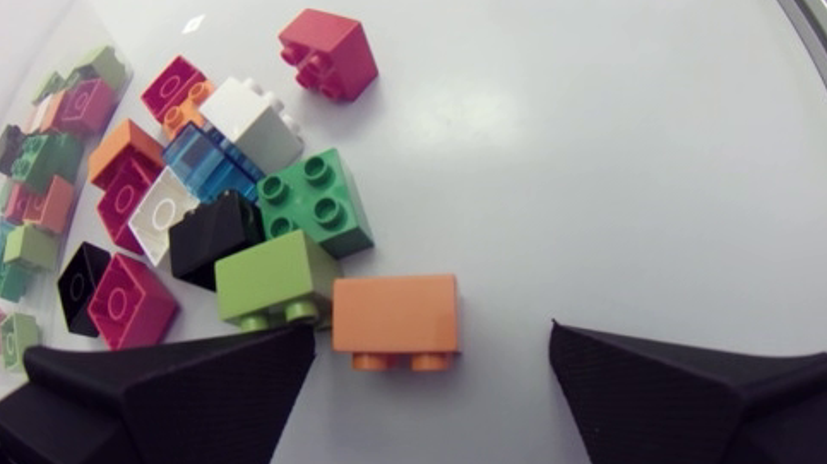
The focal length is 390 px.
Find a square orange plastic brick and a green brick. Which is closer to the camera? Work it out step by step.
Square orange plastic brick: at (396, 312), depth ≈ 9.3 cm
Green brick: at (307, 196), depth ≈ 12.3 cm
Comparison: 9.3 < 12.3
Closer: square orange plastic brick
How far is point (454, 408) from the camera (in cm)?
11.3
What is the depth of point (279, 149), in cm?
14.0
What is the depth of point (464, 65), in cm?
15.5
